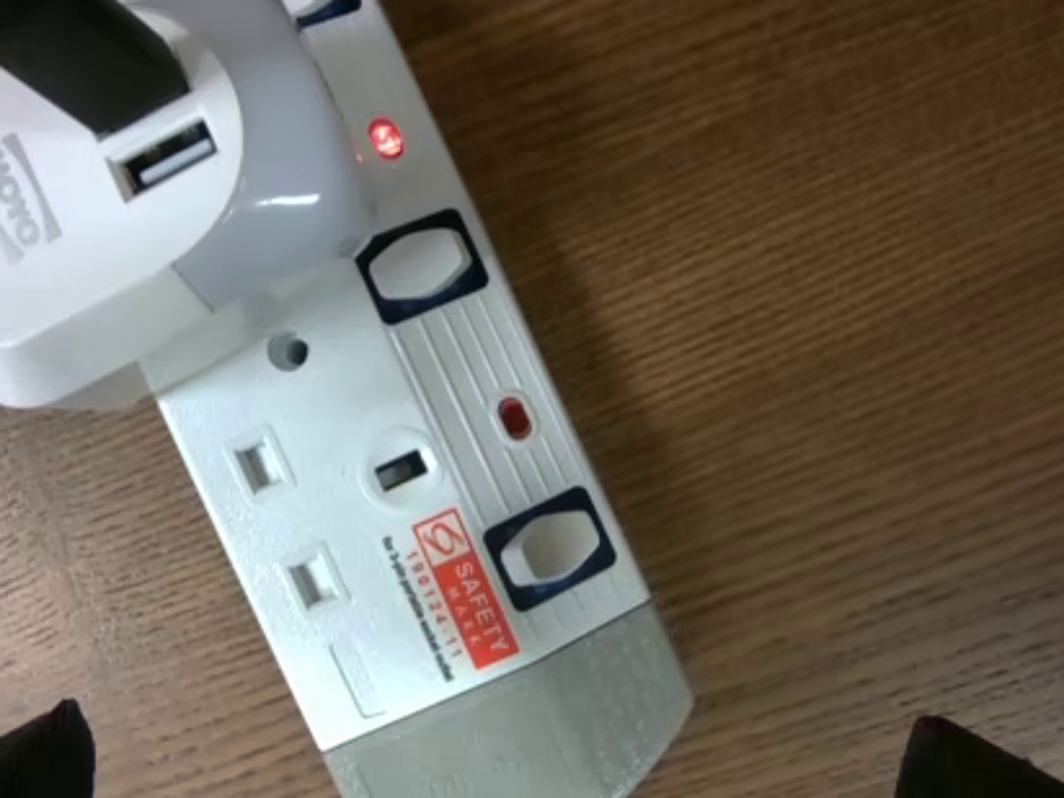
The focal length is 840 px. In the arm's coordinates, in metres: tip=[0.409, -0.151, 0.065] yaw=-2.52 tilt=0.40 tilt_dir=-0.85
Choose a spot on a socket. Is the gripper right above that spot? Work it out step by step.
Socket: at (429, 533)
Spot straight below the gripper: (509, 641)
Error right in the picture ≈ -0.014 m
Error up in the picture ≈ 0.019 m
Picture right, in the arm's axes = (cos(yaw), sin(yaw)) = (cos(-2.52), sin(-2.52)) = (-0.813, -0.582)
Picture up, in the arm's axes = (-sin(yaw), cos(yaw)) = (0.582, -0.813)
Move = error right · picture right + error up · picture up = -0.014 · (-0.813, -0.582) + 0.019 · (0.582, -0.813) = (0.022, -0.007) m
Target = tip + move = (0.409, -0.151) + (0.022, -0.007) = (0.431, -0.158) m
Length of the move = √(0.022² + (-0.007)²) = 0.023 m
Lined up (within 0.02 m)? 0.023 ≥ 0.02, so no
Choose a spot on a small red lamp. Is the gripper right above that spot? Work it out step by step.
Small red lamp: at (380, 138)
Spot straight below the gripper: (509, 641)
Error right in the picture ≈ -0.023 m
Error up in the picture ≈ 0.088 m
Picture right, in the arm's axes = (cos(yaw), sin(yaw)) = (cos(-2.52), sin(-2.52)) = (-0.813, -0.582)
Picture up, in the arm's axes = (-sin(yaw), cos(yaw)) = (0.582, -0.813)
Move = error right · picture right + error up · picture up = -0.023 · (-0.813, -0.582) + 0.088 · (0.582, -0.813) = (0.070, -0.058) m
Target = tip + move = (0.409, -0.151) + (0.070, -0.058) = (0.479, -0.209) m
Length of the move = √(0.070² + (-0.058)²) = 0.091 m
Lined up (within 0.02 m)? 0.091 ≥ 0.02, so no
